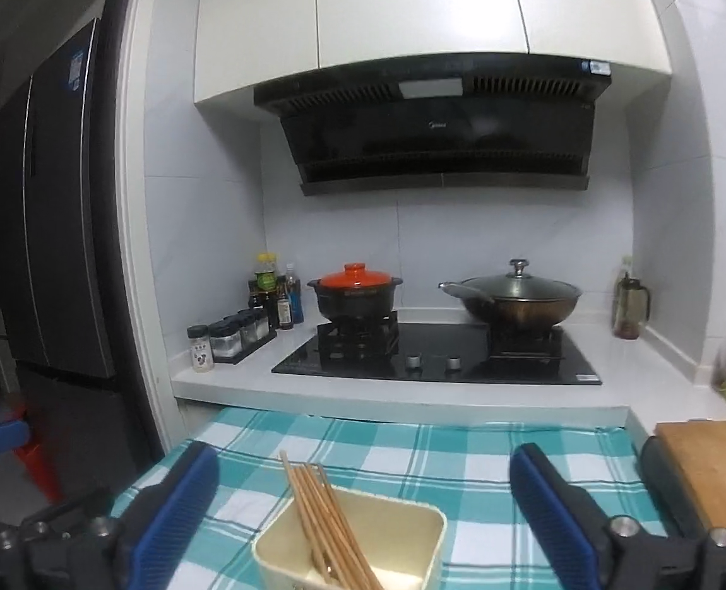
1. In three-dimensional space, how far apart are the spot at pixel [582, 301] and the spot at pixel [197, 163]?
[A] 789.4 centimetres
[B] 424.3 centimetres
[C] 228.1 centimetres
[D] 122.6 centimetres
[D]
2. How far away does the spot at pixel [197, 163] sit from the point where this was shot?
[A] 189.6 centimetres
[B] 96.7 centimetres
[B]
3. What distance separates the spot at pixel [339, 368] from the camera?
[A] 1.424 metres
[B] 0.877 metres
[B]
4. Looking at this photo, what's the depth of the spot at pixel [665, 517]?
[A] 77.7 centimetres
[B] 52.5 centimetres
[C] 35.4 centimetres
[C]
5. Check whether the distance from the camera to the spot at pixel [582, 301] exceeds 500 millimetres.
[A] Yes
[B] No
[A]
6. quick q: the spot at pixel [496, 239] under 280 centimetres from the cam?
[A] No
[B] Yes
[B]
